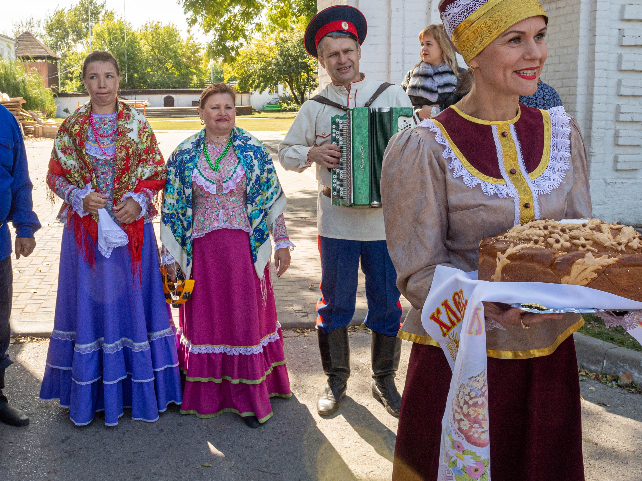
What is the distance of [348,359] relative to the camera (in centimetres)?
424

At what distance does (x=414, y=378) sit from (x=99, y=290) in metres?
2.36

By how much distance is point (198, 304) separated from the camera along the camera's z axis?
395cm

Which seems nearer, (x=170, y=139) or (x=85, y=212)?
(x=85, y=212)

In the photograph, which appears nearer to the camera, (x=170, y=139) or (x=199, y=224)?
(x=199, y=224)

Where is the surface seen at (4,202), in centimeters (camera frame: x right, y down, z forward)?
(-189, -22, 366)

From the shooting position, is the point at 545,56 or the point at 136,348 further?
the point at 136,348

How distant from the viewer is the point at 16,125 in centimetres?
379

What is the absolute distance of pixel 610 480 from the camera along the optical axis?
137 inches

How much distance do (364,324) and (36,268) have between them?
471 centimetres

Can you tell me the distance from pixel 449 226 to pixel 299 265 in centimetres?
575

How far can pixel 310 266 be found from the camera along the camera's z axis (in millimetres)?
7615

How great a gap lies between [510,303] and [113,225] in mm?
2688

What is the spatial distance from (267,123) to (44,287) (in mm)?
29407

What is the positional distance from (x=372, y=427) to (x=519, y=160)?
7.92 feet

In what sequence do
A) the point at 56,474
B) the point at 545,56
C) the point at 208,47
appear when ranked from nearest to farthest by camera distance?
the point at 545,56, the point at 56,474, the point at 208,47

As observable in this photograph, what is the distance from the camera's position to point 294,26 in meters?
22.8

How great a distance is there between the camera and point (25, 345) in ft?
17.0

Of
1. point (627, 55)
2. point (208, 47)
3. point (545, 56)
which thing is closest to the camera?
point (545, 56)

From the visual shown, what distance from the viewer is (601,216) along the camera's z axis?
970 cm

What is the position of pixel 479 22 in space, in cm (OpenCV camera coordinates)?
(46, -64, 191)

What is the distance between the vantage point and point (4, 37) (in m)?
64.2

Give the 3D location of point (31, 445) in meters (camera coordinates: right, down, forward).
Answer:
(-1.67, 1.18, 3.63)
